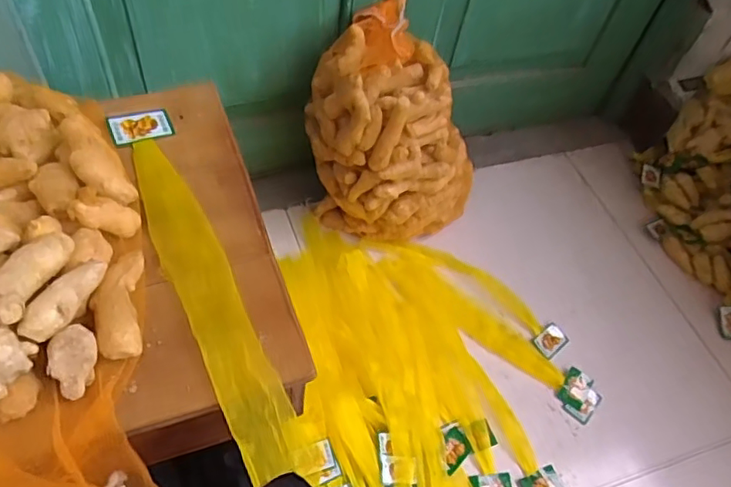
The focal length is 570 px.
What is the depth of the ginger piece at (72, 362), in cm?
41.8
